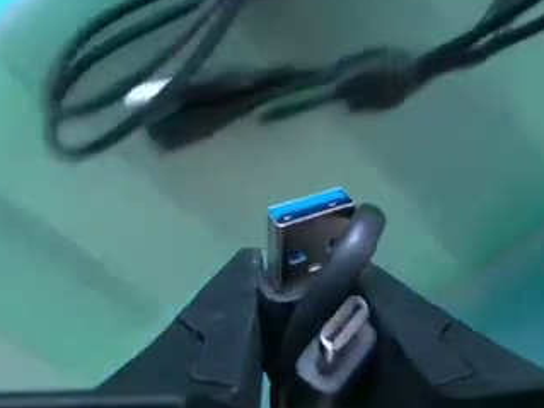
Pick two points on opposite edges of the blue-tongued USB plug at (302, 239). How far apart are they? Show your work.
Actual span ≈ 1.3 cm
Edge pixels: (268, 249), (348, 226)
Apparent span = √((348 - 268)² + (249 - 226)²) = 83 px
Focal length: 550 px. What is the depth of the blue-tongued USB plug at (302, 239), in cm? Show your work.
Depth = focal length × actual span / apparent span = 550 × 1.3 / 83 = 8.6 cm
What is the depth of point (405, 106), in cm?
17.3
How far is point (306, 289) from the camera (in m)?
0.08
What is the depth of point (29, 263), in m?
0.19
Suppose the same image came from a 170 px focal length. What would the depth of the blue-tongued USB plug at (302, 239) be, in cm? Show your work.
Depth = focal length × actual span / apparent span = 170 × 1.3 / 83 = 2.7 cm
